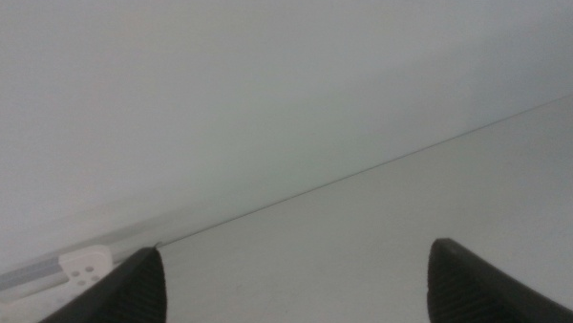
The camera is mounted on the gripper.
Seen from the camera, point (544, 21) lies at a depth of 64.3 cm.
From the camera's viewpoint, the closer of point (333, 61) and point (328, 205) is point (333, 61).
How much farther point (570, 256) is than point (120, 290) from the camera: 45.5 cm.
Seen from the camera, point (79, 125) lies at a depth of 47.9 cm.
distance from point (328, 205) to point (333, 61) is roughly 22.4 cm
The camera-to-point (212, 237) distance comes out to 64.7 cm.
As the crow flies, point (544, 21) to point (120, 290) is 73.0 cm.
